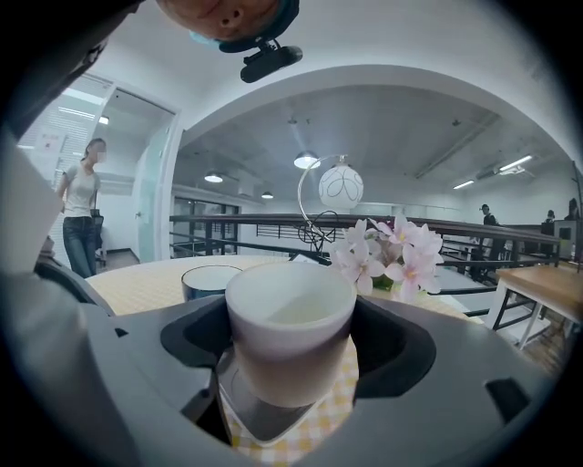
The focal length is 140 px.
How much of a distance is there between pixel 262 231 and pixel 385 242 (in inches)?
270.35

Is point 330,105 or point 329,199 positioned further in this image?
point 330,105

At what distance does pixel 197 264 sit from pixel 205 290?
43.7 centimetres

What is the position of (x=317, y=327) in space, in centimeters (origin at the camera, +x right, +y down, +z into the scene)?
(1.2, 4.5, 5.6)

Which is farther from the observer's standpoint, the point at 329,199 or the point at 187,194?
the point at 187,194

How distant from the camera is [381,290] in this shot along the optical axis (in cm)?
18.7

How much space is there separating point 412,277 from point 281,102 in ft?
9.91

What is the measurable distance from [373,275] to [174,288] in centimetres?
41.5

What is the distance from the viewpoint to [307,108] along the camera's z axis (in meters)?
2.10

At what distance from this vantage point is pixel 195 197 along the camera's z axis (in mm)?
4196

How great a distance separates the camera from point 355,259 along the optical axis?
0.570ft

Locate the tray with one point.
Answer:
(265,421)

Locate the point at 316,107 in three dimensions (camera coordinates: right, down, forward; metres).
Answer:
(0.470, -2.322, 2.044)

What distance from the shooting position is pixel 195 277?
13.2 cm

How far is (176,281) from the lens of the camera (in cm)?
30.0

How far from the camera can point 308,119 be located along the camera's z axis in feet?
7.82

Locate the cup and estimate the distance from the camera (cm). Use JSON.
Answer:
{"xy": [289, 332], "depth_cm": 5.5}

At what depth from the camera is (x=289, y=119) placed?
94.33 inches

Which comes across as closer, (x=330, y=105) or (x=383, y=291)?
(x=383, y=291)
